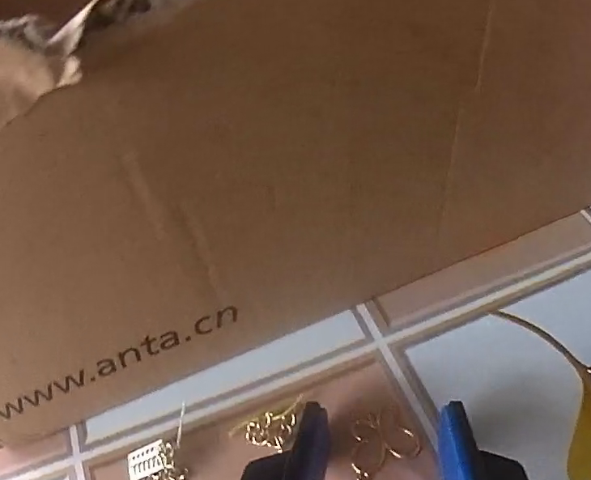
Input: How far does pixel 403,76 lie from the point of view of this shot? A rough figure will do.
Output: 10 cm
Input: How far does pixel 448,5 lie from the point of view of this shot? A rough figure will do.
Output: 9 cm
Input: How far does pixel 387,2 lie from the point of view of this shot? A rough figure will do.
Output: 9 cm
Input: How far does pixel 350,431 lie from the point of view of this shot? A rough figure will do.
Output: 13 cm
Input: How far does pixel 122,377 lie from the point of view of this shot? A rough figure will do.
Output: 13 cm
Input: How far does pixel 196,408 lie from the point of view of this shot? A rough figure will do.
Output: 14 cm
